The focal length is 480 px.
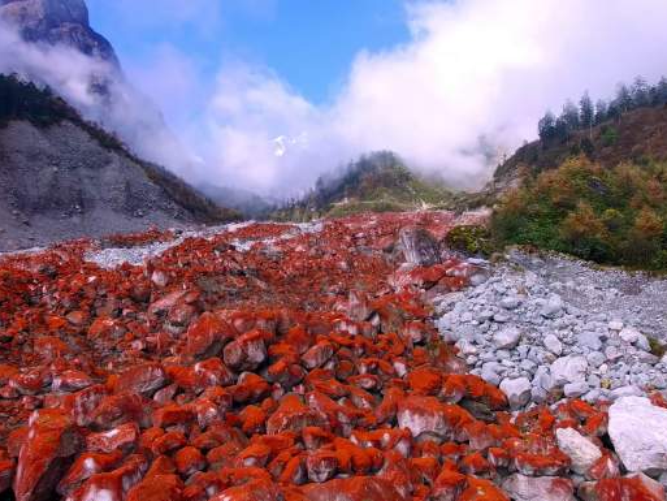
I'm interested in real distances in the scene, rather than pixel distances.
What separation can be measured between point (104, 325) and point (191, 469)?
168 inches

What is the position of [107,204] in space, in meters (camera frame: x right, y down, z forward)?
(-22.27, -4.49, 49.08)

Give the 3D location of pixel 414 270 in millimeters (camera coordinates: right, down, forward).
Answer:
(2283, 551, 13506)

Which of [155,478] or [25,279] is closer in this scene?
[155,478]

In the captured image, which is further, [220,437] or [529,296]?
[529,296]

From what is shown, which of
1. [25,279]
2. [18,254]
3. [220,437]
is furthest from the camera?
[18,254]

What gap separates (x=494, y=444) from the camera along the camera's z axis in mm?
6557

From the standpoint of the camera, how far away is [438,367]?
8891 millimetres

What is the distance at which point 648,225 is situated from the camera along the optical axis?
15.9m

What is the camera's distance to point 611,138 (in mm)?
72971

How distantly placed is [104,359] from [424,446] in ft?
17.9

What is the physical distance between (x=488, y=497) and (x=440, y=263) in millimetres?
9705

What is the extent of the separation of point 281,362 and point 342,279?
6.10 meters

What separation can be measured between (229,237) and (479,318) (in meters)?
14.9

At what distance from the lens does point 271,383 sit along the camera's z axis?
7.51 meters

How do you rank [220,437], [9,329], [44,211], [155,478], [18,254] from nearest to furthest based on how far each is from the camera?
1. [155,478]
2. [220,437]
3. [9,329]
4. [18,254]
5. [44,211]

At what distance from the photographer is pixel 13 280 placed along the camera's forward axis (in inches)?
404

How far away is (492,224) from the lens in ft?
60.6

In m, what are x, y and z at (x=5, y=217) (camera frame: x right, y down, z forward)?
(-25.83, -2.57, 39.69)

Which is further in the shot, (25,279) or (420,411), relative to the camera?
(25,279)

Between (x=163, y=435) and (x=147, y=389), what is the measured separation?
1288 millimetres

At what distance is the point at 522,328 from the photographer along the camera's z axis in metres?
9.68

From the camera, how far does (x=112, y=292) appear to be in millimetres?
10179
